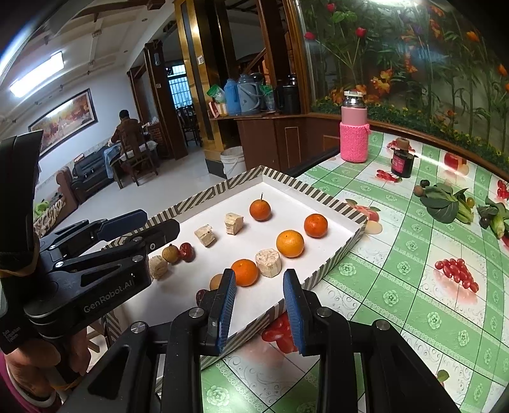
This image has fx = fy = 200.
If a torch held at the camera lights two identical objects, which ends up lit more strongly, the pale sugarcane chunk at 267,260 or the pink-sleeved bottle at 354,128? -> The pale sugarcane chunk.
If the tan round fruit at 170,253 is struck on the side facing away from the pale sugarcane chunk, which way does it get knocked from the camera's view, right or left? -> Right.
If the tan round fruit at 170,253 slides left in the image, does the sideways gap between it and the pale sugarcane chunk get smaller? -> No.
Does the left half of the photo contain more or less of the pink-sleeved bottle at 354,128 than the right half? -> Less.
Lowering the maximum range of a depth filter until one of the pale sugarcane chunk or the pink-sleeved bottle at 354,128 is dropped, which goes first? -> The pink-sleeved bottle.
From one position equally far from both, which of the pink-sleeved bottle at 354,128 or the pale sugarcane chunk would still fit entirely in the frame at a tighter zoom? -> The pale sugarcane chunk.
